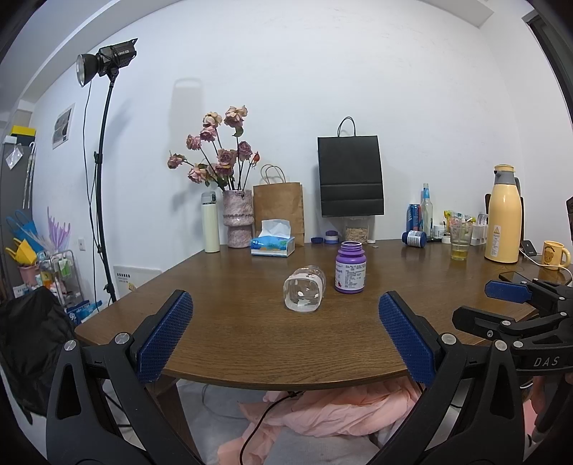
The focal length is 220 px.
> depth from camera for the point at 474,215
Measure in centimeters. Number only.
89.9
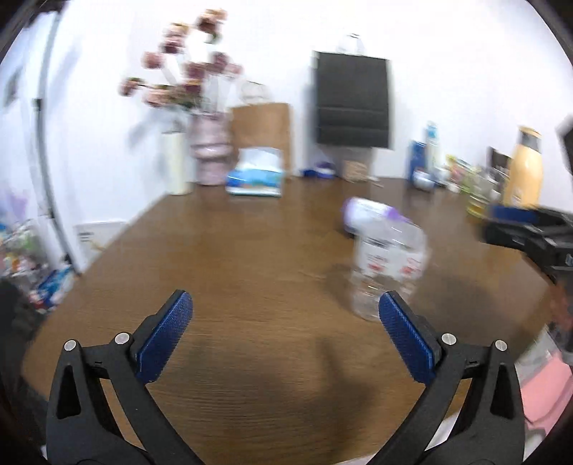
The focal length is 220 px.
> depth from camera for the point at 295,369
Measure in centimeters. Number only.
15.6
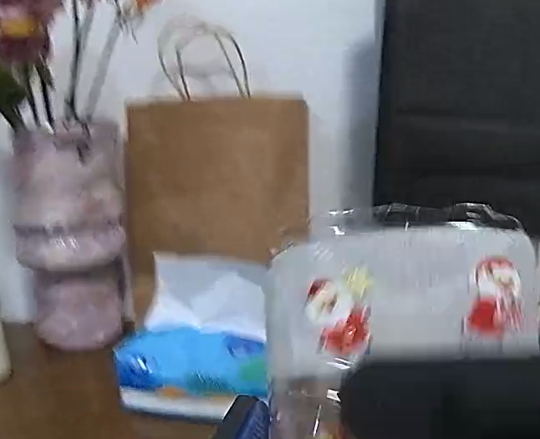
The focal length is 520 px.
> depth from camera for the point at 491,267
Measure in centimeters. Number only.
9.4
